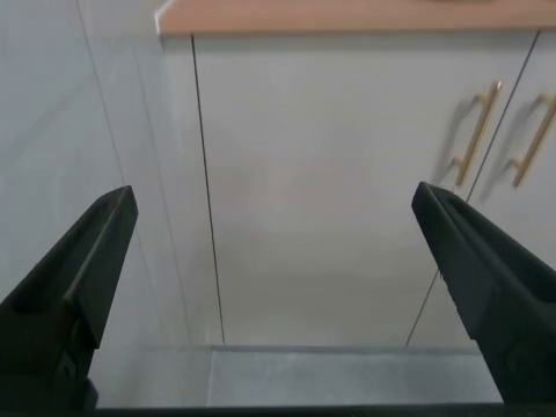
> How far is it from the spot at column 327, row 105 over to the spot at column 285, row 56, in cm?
7.7
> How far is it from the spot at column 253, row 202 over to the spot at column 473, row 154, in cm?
29.1
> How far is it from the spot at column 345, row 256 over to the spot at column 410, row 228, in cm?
10.6
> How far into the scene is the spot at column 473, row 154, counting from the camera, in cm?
49.8
